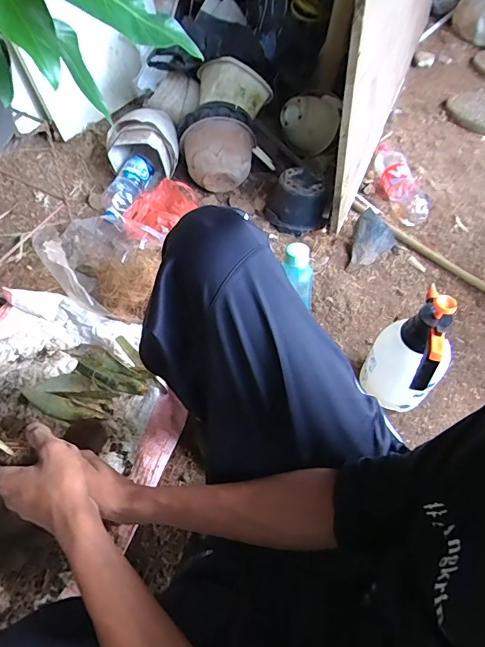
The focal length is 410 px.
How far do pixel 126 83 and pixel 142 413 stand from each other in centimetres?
117.2

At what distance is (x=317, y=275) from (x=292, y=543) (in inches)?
29.81

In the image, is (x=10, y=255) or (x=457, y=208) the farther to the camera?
(x=457, y=208)

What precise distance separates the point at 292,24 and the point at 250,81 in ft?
1.514

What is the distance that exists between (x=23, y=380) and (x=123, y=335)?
217 millimetres

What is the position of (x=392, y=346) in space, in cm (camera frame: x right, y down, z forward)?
(27.1, 4.1, 74.5)

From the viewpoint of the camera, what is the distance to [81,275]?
1035 millimetres

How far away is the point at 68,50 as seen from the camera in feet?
2.090

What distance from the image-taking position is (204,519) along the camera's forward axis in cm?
44.4

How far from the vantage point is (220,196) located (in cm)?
123.1

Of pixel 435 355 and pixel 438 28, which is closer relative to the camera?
pixel 435 355

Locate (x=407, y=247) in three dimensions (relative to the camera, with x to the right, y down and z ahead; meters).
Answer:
(0.464, -0.212, 1.159)

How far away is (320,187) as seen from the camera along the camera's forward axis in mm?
1088

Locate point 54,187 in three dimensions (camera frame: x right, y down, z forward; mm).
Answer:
(-550, -397, 1207)

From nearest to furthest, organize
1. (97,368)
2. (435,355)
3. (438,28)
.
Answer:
(435,355) < (97,368) < (438,28)

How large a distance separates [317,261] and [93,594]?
3.004 feet

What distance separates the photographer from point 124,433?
800 millimetres

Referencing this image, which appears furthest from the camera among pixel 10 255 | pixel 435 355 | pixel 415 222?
pixel 415 222

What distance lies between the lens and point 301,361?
0.423m

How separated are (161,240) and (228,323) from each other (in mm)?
727

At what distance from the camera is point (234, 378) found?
1.421 ft

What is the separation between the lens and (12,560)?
0.649 metres
